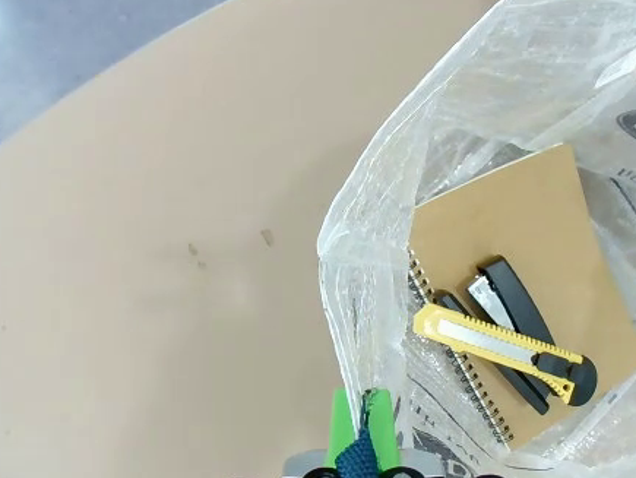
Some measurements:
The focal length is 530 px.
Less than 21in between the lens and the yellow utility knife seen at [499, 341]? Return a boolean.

True

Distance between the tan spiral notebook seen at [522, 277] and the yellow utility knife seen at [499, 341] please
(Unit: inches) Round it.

2

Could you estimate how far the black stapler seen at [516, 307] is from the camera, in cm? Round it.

26

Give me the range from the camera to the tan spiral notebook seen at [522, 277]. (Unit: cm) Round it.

28

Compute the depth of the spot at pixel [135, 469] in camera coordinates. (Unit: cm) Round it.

40

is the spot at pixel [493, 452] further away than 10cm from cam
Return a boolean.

True

